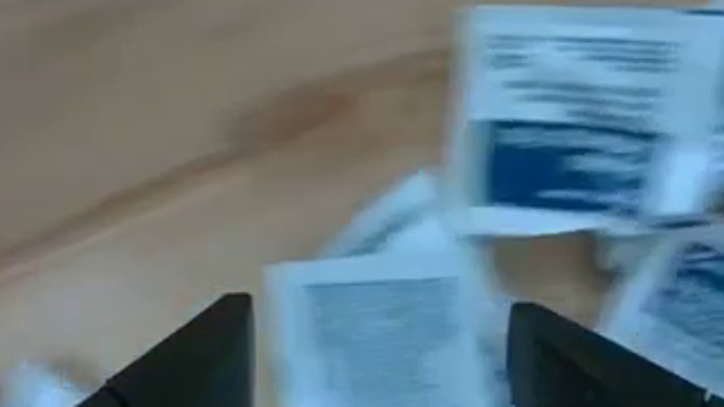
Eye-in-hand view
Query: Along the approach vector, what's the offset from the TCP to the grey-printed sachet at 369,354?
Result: 3.9 centimetres
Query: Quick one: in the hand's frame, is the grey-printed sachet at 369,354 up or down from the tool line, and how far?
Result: down 2.8 centimetres
